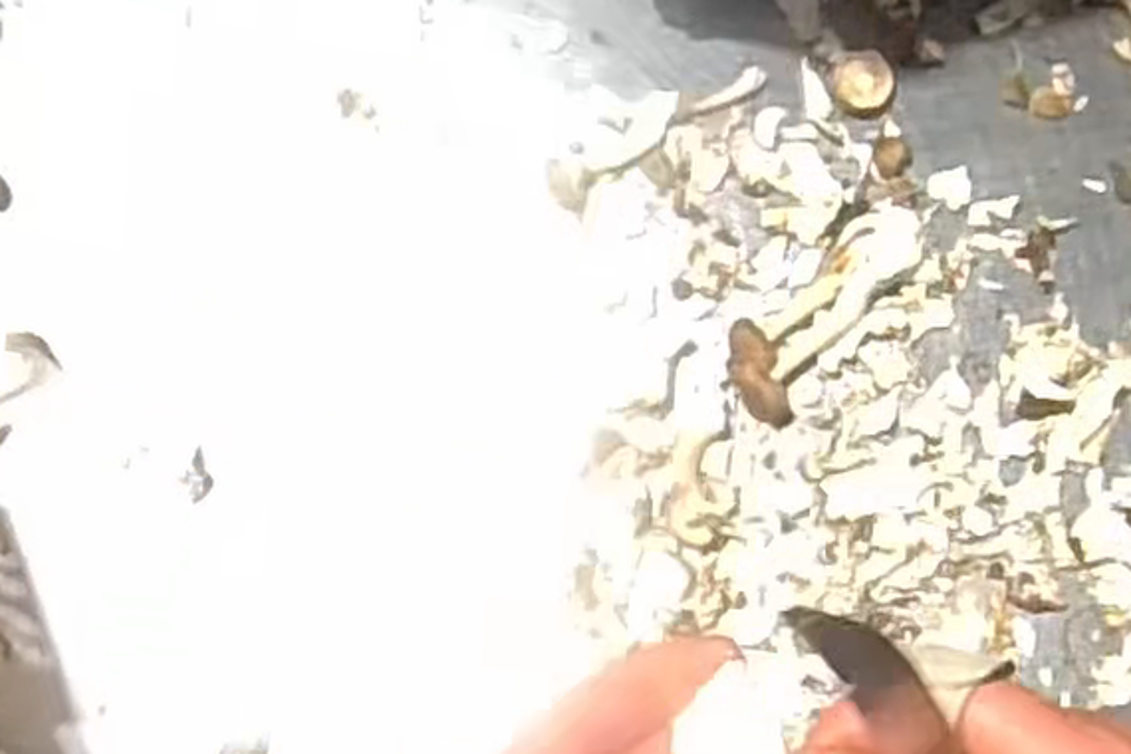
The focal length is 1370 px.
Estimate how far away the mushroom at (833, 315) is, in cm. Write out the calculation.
Edges: (904, 208), (742, 409)
Real size: about 11.5 cm
Apparent size = sqrt((904 - 742)^2 + (409 - 208)^2) = 258 px
Distance = focal length * real size / apparent size = 1370 * 11.5 / 258 = 61.1 cm
